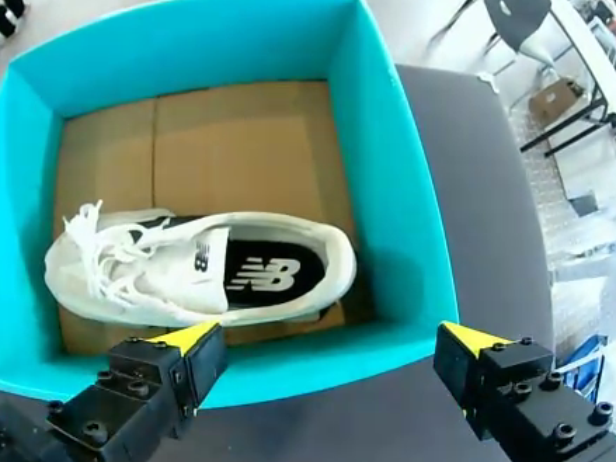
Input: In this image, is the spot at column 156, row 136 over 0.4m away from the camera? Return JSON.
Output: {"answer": false}
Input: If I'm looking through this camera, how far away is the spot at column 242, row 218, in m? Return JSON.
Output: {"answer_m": 0.195}
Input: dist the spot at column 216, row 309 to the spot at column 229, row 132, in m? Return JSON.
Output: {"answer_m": 0.203}
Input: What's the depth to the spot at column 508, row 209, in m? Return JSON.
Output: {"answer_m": 0.359}
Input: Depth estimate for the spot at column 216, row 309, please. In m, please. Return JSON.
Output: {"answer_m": 0.177}
